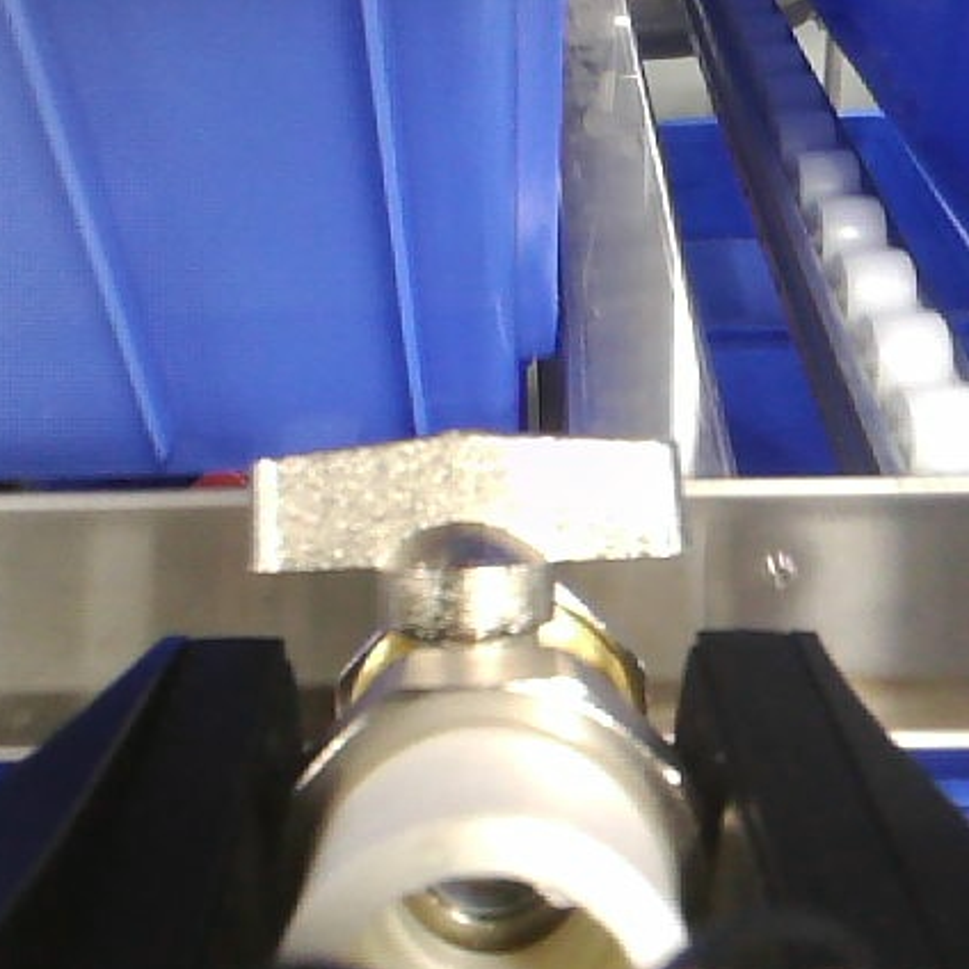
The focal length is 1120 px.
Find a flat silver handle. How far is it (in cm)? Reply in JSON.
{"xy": [462, 508], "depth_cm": 12.3}
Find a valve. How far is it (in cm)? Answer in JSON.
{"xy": [485, 810], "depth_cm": 8.9}
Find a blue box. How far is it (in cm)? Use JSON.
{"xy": [106, 183], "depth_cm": 24.5}
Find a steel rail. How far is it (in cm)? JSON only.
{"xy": [951, 597], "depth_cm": 26.5}
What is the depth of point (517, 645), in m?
0.11
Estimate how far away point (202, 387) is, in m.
0.28
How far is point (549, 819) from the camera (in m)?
0.09
